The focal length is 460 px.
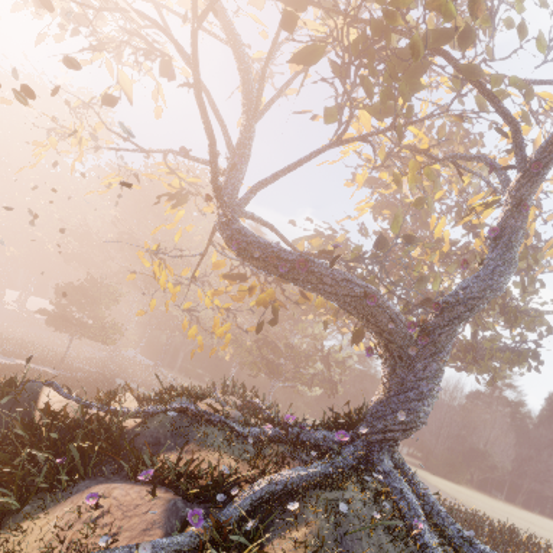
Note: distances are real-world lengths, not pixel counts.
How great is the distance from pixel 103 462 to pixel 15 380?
3615mm

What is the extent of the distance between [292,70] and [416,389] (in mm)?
13237

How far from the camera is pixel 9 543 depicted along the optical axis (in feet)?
27.9

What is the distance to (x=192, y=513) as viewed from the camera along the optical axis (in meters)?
8.21

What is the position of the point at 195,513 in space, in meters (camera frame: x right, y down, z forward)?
(-1.52, 4.49, 8.24)

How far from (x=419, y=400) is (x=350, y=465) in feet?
8.92

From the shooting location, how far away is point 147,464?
33.1ft

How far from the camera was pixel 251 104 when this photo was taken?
1983 centimetres

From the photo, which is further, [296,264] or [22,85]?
[296,264]

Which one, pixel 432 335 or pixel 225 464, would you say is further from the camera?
pixel 432 335

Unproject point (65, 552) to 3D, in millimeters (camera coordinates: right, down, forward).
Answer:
(-3780, 4977, 7876)

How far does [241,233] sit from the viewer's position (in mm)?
15292

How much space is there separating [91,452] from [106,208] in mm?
65996

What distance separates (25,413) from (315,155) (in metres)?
12.2

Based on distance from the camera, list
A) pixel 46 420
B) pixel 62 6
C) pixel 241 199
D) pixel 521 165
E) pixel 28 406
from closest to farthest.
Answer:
pixel 46 420 < pixel 28 406 < pixel 521 165 < pixel 241 199 < pixel 62 6

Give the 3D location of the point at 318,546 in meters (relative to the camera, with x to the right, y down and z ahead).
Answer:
(0.83, 5.33, 8.36)

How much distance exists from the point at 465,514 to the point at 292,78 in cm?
2917

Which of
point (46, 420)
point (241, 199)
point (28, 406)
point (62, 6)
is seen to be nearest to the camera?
point (46, 420)

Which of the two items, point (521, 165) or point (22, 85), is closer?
point (22, 85)

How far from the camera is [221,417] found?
12.9 metres

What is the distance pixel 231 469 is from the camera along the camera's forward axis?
1051cm

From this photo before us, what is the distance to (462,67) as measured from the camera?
14141mm

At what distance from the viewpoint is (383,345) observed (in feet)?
45.6
